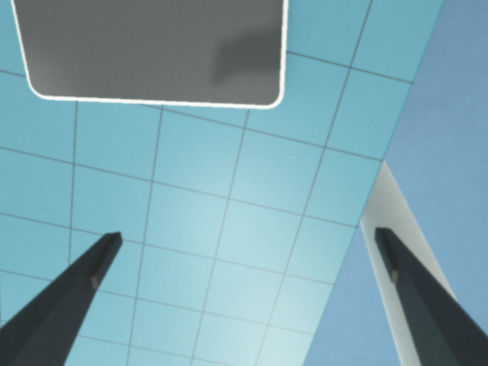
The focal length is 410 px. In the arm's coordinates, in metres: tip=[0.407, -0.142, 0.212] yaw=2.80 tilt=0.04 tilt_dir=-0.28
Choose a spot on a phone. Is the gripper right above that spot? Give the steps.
Phone: at (151, 35)
Going straight down, the gripper lands at: (264, 124)
Error right in the image ≈ -0.062 m
Error up in the image ≈ 0.057 m
Image right, in the arm's axes = (cos(yaw), sin(yaw)) = (cos(2.80), sin(2.80)) = (-0.942, 0.335)
Image up, in the arm's axes = (-sin(yaw), cos(yaw)) = (-0.335, -0.942)
Move = error right × image right + error up × image up = -0.062 × (-0.942, 0.335) + 0.057 × (-0.335, -0.942) = (0.039, -0.074) m
Goal = tip + move = (0.407, -0.142) + (0.039, -0.074) = (0.446, -0.216) m
Distance to move = √(0.039² + (-0.074)²) = 0.084 m
Lined up (within 0.02 m)? 0.084 ≥ 0.02, so no
